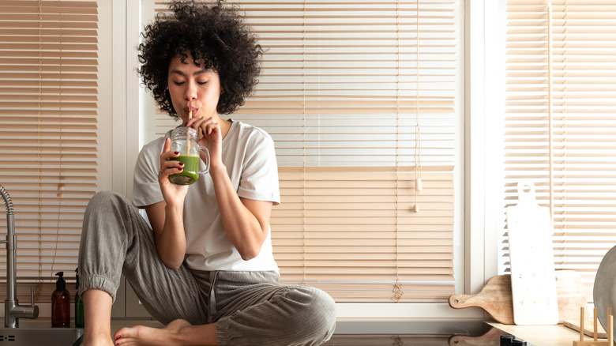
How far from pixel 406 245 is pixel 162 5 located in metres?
1.26

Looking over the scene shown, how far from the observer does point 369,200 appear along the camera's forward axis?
2027mm

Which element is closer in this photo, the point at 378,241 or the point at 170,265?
the point at 170,265

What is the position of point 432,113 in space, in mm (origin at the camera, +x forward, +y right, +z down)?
(2055, 466, -223)

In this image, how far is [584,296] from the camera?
77.4 inches

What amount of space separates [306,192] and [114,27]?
3.03 feet

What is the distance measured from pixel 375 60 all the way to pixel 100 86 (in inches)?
39.9

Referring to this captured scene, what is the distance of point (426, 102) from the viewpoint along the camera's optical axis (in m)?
2.05

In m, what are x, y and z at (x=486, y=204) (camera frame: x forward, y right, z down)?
(2.02, 0.66, 0.12)

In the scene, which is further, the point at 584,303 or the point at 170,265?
the point at 584,303

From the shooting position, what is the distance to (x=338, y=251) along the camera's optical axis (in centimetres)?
203

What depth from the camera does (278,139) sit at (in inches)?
80.5

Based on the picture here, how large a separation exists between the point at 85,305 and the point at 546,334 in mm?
1421

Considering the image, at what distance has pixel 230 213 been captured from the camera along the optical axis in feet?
5.00

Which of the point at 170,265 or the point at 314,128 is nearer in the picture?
the point at 170,265

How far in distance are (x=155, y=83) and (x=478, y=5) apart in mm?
1203

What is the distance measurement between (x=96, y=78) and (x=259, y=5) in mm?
653

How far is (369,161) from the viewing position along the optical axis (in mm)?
2039

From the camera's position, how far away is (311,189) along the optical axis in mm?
2035

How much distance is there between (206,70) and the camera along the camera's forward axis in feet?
5.34

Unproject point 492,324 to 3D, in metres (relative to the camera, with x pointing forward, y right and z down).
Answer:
(1.95, 0.66, 0.54)
